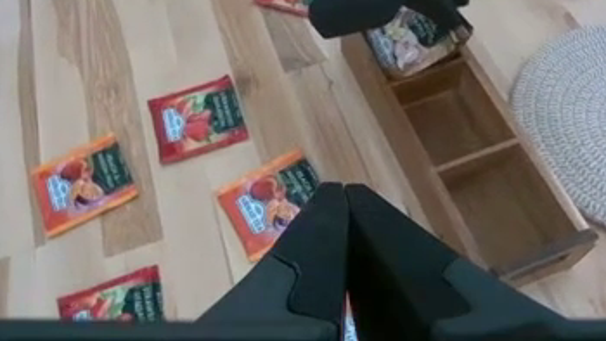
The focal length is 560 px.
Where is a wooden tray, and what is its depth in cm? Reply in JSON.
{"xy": [501, 212], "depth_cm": 40.4}
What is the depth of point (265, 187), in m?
0.436
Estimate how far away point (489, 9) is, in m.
0.516
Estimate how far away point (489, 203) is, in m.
0.409
